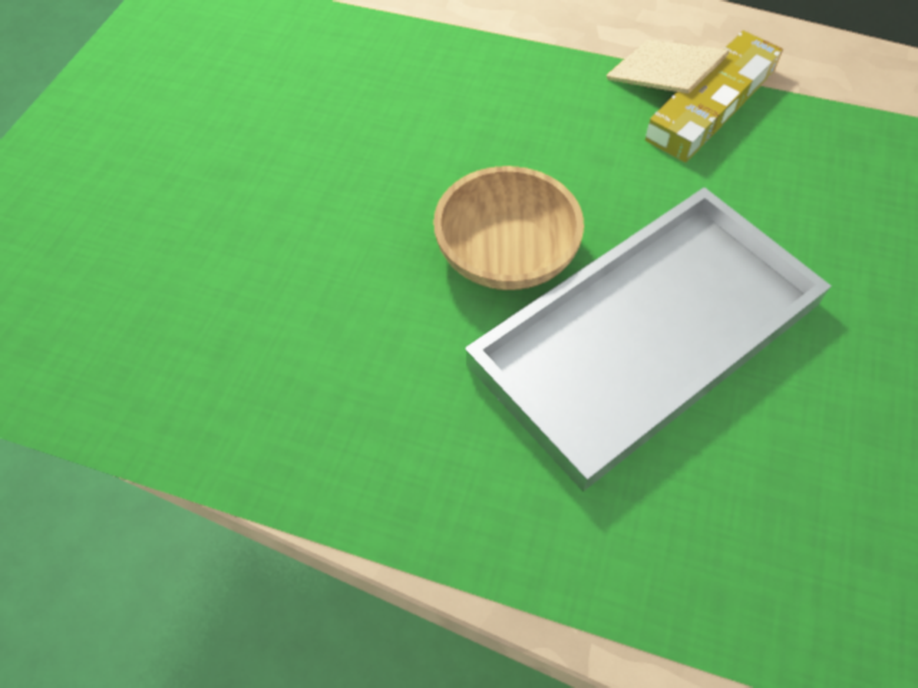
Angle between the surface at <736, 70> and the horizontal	0 deg
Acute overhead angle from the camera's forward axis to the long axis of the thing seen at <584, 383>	53 deg
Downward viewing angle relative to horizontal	58 deg
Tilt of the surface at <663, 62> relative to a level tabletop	19 deg
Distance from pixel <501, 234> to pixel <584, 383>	13 centimeters
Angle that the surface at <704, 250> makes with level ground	0 deg
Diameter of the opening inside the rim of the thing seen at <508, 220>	9 centimeters
